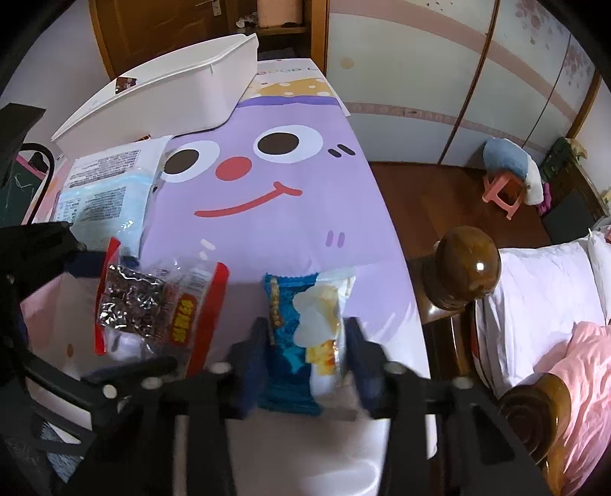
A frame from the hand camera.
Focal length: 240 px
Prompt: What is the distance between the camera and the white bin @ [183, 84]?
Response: 15.4 cm

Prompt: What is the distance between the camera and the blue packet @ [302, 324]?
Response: 10.3 cm

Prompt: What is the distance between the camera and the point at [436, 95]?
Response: 75.3 cm

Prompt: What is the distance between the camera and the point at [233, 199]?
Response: 17.0 cm

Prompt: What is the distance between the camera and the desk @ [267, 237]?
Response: 15.4 cm

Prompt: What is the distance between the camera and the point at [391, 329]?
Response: 12.7 cm

